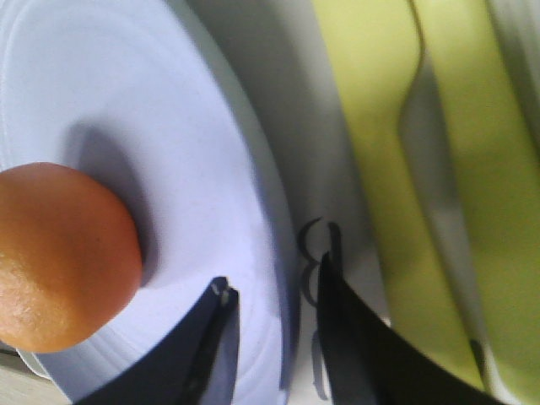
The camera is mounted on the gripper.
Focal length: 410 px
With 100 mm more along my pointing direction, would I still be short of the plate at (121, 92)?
no
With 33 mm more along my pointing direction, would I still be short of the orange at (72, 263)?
no
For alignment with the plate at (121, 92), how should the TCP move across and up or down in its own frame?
Shift 58 mm left and 51 mm up.
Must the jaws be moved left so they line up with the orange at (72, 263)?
yes
